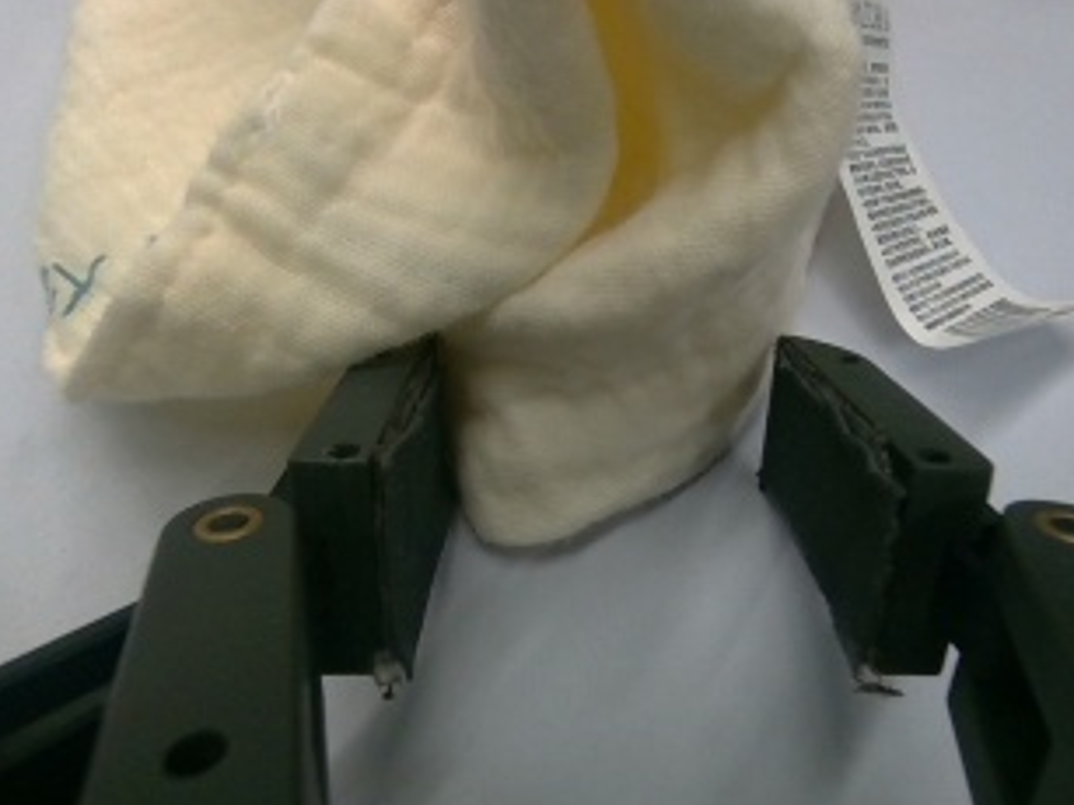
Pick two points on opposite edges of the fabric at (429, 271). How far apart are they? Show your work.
Physical size: about 10.1 cm
Edges: (43, 271), (799, 271)
Apparent size = 799 - 43 = 756 px
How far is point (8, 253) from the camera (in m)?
0.127
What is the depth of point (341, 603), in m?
0.075
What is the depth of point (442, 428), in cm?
9.5
